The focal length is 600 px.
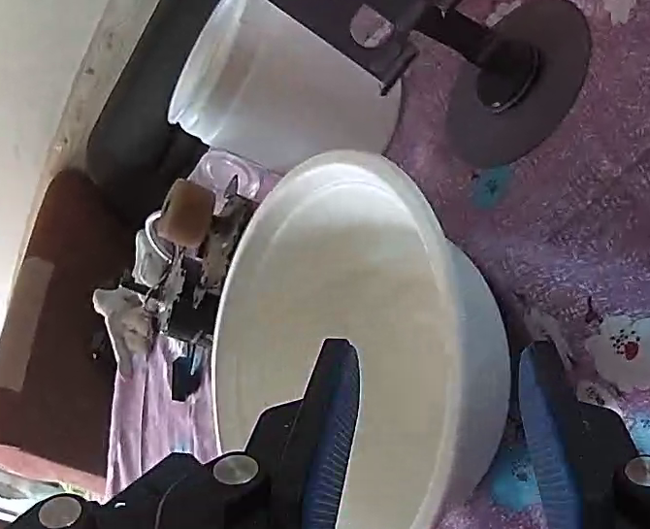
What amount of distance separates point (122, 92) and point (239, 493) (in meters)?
1.692

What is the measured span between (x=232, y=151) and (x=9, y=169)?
6.558 feet

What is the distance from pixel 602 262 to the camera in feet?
0.556

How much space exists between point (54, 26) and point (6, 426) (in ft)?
3.708

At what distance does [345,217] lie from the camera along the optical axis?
0.229m

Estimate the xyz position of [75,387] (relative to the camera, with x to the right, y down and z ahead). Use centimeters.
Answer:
(-68.0, 33.8, 148.5)

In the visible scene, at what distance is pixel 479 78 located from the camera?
0.841ft

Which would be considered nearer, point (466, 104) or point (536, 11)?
point (536, 11)

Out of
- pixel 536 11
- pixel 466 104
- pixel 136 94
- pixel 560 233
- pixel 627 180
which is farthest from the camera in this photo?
pixel 136 94

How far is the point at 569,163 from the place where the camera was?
196mm

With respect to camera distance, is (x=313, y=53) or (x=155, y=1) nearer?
(x=313, y=53)

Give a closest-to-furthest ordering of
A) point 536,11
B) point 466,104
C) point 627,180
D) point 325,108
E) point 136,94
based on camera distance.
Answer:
point 627,180 < point 536,11 < point 466,104 < point 325,108 < point 136,94

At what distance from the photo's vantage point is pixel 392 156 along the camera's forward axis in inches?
12.03

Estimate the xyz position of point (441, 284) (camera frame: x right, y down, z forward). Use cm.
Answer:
(2.9, 0.5, 14.9)

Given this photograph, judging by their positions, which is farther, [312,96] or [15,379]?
[15,379]

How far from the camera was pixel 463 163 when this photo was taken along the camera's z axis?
0.253m

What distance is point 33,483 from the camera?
3.044 m

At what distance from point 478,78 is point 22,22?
1756mm

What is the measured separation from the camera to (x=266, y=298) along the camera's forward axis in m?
0.260

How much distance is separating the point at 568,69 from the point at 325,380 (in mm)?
168

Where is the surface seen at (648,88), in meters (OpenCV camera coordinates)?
(0.106, -0.058, 0.170)

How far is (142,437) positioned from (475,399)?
19.91 inches

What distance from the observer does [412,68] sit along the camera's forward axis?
316mm
